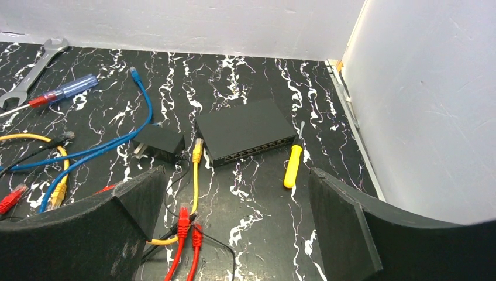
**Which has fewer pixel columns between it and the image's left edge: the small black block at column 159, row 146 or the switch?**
the small black block

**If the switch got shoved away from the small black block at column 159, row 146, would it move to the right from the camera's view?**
yes

